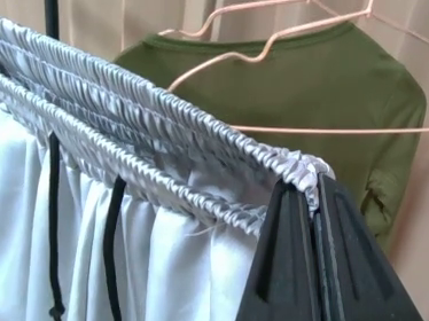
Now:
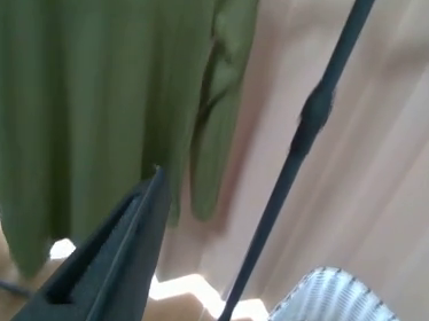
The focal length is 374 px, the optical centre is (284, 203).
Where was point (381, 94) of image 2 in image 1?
out of view
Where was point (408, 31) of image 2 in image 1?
out of view
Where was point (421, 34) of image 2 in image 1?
out of view
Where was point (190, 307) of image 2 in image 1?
out of view
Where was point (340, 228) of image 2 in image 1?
out of view
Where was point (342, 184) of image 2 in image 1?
out of view
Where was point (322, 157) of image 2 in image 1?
out of view
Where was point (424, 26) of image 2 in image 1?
out of view
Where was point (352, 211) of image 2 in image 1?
out of view
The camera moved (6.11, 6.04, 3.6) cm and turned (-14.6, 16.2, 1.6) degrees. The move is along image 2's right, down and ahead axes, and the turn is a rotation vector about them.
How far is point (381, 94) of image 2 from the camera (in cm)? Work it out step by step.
Match in image 1: out of view, so can't triangulate
Estimated depth ≈ 68.4 cm
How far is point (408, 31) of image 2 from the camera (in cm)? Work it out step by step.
Match in image 1: out of view, so can't triangulate
Estimated depth ≈ 61.0 cm
